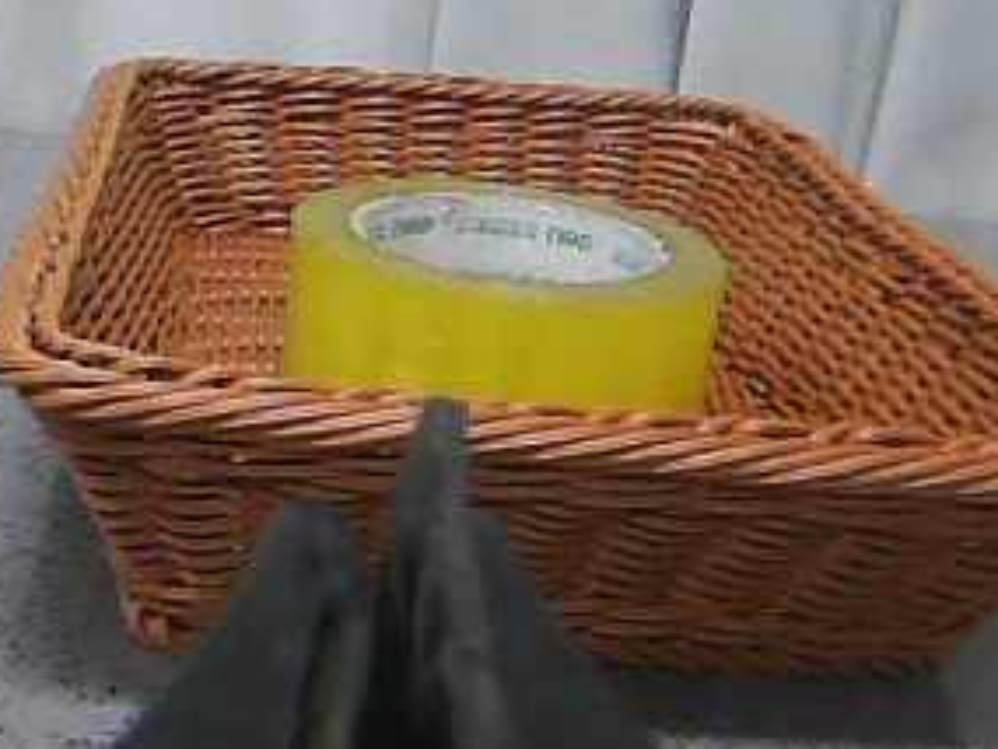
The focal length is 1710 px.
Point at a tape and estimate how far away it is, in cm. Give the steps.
Location: (439, 285)
Endpoints: (293, 273), (718, 308)
Apparent size = sqrt((718 - 293)^2 + (308 - 273)^2) = 426 px
True size ≈ 10.3 cm
Depth = focal length * true size / apparent size = 1710 * 10.3 / 426 = 41.3 cm
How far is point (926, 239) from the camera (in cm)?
47.5
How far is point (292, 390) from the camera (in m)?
0.30
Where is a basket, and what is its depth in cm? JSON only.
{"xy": [905, 449], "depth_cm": 31.5}
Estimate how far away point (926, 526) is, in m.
0.32
